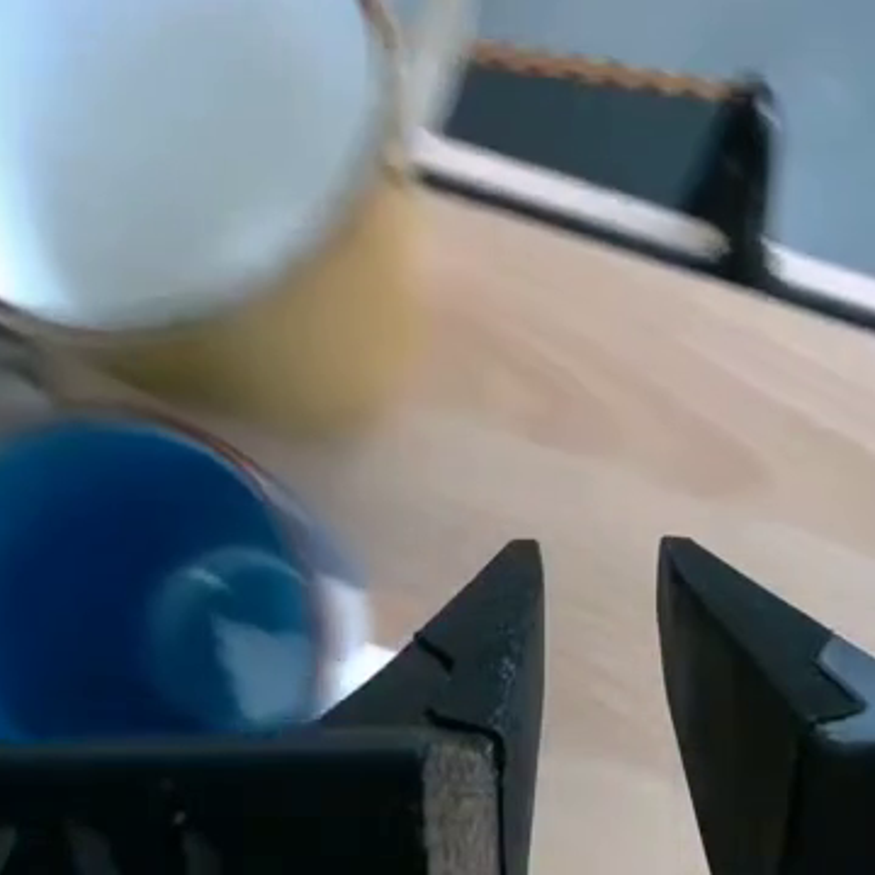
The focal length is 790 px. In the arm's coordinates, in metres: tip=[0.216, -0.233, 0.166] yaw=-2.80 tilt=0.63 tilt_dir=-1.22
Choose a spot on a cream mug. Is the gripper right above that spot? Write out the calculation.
Cream mug: at (134, 178)
Going straight down, the gripper lands at: (565, 619)
Offset right in the picture ≈ -0.082 m
Offset up in the picture ≈ 0.072 m
Picture right, in the arm's axes = (cos(yaw), sin(yaw)) = (cos(-2.80), sin(-2.80)) = (-0.942, -0.335)
Picture up, in the arm's axes = (-sin(yaw), cos(yaw)) = (0.335, -0.942)
Move = offset right × picture right + offset up × picture up = -0.082 × (-0.942, -0.335) + 0.072 × (0.335, -0.942) = (0.101, -0.040) m
Goal = tip + move = (0.216, -0.233) + (0.101, -0.040) = (0.317, -0.273) m
Length of the move = √(0.101² + (-0.040)²) = 0.109 m
Lined up (within 0.02 m)? 0.109 ≥ 0.02, so no
